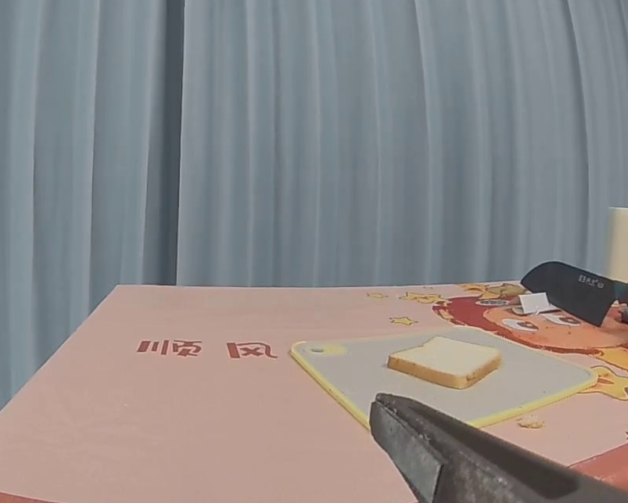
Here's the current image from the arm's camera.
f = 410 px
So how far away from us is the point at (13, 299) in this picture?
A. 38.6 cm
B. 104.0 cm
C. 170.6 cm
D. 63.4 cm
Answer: B.
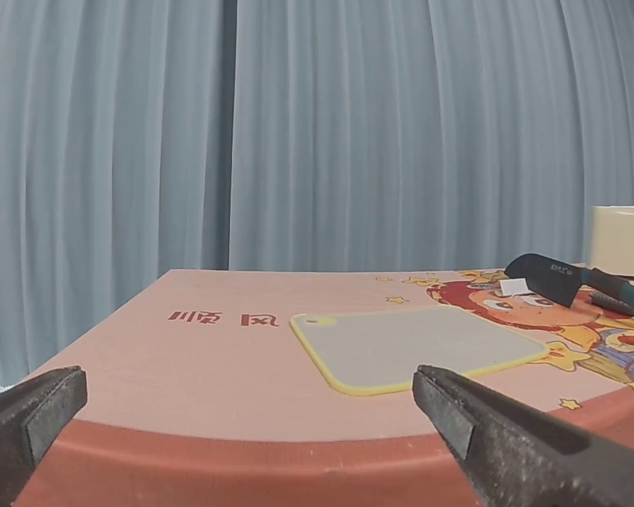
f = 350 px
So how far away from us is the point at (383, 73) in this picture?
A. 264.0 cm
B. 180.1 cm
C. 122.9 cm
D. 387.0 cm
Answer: C.
